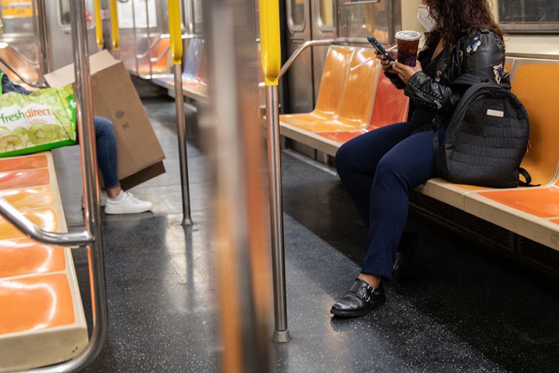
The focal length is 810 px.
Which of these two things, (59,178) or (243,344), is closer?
(243,344)

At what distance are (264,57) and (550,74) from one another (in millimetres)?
1464

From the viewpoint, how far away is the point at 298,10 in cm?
714

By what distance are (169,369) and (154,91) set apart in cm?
1130

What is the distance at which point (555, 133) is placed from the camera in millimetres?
3480

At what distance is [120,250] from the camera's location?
434 centimetres

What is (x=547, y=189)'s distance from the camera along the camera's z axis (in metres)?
3.31

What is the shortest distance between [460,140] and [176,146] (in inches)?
195

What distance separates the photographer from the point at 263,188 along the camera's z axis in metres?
0.56

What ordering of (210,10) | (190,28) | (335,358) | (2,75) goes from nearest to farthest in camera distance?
(210,10) < (335,358) < (2,75) < (190,28)

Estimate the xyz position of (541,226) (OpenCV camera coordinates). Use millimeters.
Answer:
(868, 132, 2719)

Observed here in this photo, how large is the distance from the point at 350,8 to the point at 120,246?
103 inches

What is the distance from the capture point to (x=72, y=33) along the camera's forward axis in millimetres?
1633

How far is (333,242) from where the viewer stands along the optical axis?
4309 millimetres

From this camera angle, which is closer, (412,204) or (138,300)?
(138,300)

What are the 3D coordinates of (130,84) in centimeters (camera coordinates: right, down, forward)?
(-92, -63, 493)

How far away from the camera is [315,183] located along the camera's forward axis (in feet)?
19.3

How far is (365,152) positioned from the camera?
12.4 feet

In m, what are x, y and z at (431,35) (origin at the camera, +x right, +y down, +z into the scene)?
(0.69, -0.69, 3.67)

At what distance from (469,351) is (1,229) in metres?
1.71

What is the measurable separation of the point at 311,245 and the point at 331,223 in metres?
0.49

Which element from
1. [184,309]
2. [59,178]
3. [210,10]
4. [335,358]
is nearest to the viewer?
[210,10]
